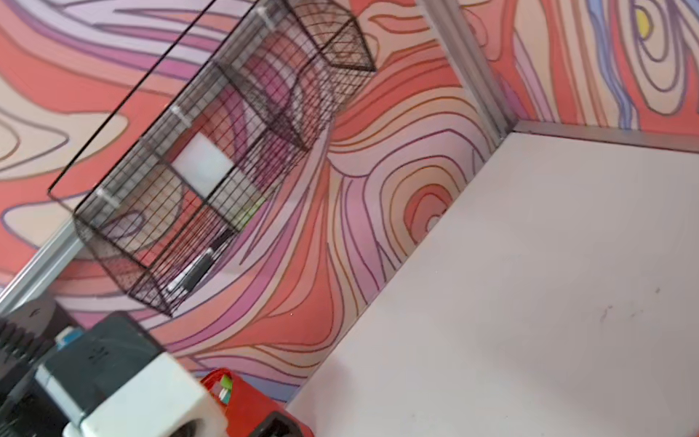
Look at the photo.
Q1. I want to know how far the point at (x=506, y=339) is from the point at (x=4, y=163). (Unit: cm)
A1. About 60.9 centimetres

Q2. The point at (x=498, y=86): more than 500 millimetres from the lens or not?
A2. Yes

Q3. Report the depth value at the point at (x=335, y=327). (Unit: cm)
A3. About 81.6 centimetres

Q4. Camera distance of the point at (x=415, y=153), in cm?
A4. About 81.2 centimetres

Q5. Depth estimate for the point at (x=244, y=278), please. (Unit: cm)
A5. About 72.7 centimetres

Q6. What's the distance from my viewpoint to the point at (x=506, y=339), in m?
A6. About 0.558 metres

